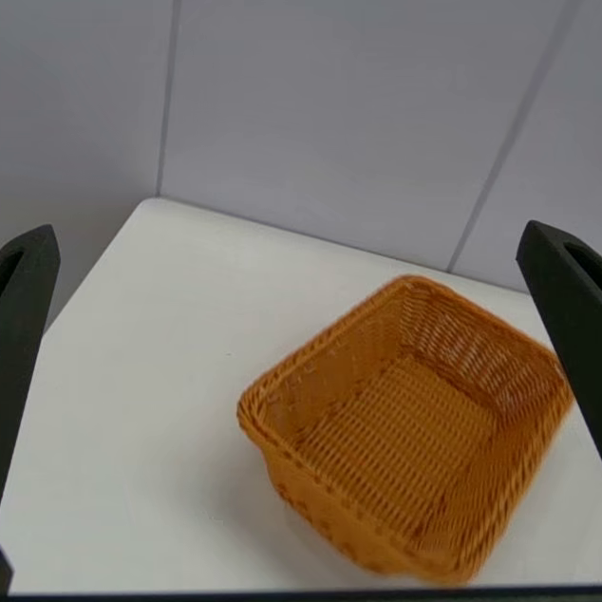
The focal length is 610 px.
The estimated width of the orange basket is 20.2 centimeters.
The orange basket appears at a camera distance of 59.4 centimeters.
